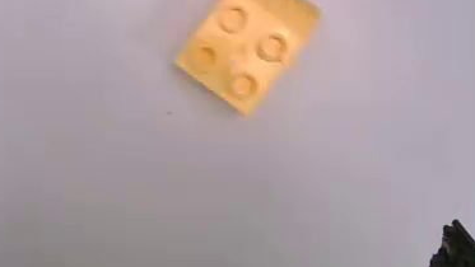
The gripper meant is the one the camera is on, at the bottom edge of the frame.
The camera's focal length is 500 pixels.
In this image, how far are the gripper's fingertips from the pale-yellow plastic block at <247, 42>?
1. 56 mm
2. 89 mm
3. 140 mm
2
